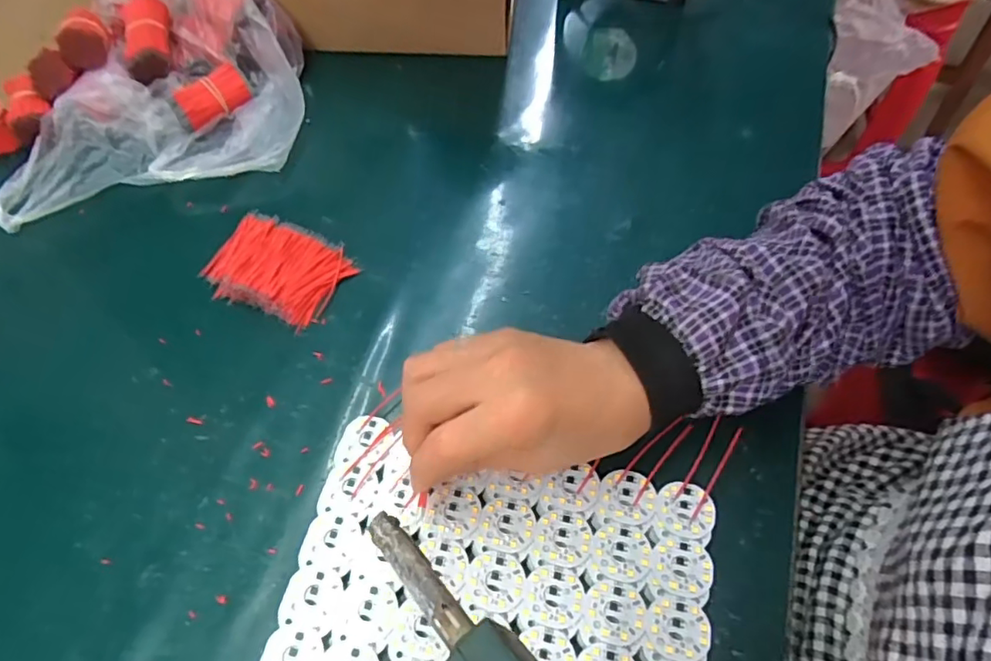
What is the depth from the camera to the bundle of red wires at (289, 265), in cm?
41.9
